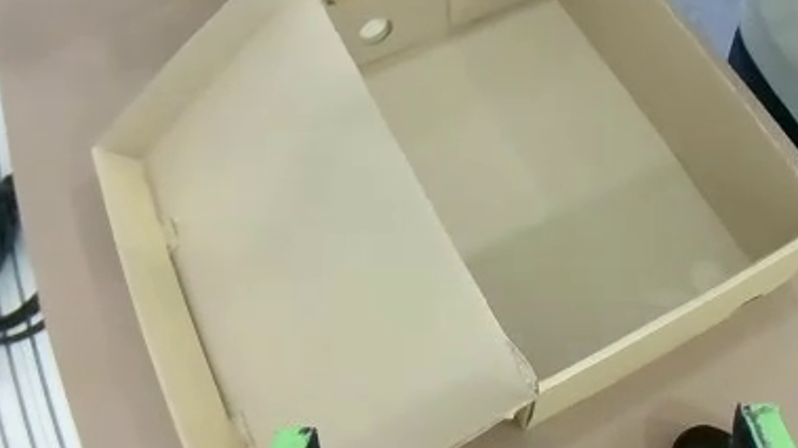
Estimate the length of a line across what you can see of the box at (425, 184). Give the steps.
Physical span ≈ 42.1 cm
Endpoints: (139, 317), (709, 54)
Span in pixels = √((709 - 139)² + (317 - 54)²) = 628 px
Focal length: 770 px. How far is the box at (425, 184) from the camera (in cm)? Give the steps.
Depth = focal length · physical span / span in pixels = 770 · 42.1 / 628 = 51.6 cm
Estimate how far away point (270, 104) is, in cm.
50.9
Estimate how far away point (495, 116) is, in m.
0.57
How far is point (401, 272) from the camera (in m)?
0.42
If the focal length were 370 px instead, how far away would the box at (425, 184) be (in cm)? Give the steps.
Depth = focal length · physical span / span in pixels = 370 · 42.1 / 628 = 24.8 cm
